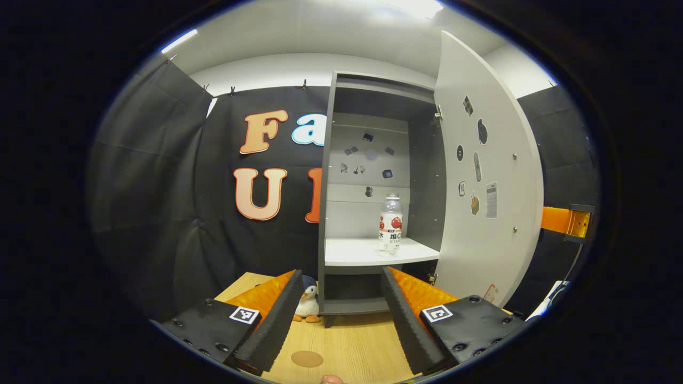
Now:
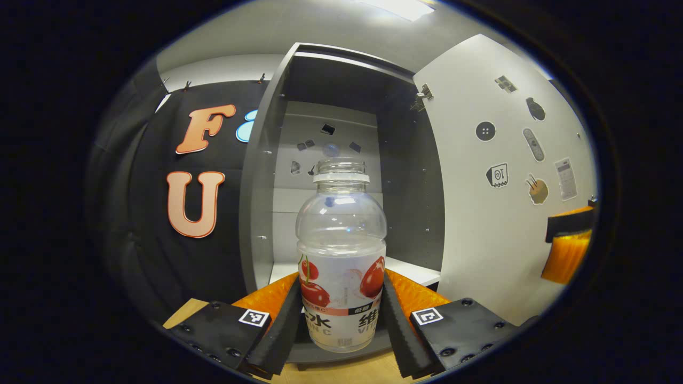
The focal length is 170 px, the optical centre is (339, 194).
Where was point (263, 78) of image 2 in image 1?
[306, 83]
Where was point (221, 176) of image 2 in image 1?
[283, 172]
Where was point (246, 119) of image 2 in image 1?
[299, 124]
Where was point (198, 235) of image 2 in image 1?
[263, 218]
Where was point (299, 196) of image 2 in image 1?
[347, 189]
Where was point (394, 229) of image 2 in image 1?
[415, 217]
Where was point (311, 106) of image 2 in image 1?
[353, 117]
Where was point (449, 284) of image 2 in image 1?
[442, 260]
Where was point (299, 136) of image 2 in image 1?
[345, 143]
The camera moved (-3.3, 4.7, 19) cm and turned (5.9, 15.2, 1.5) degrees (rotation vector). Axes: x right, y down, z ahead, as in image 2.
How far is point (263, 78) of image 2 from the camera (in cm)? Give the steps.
Same point in image 1: (306, 83)
Lens distortion: too large to triangulate
Depth by eye: about 74.3 cm
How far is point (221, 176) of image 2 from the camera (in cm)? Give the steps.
Same point in image 1: (283, 172)
Lens distortion: too large to triangulate
Depth by eye: about 57.9 cm
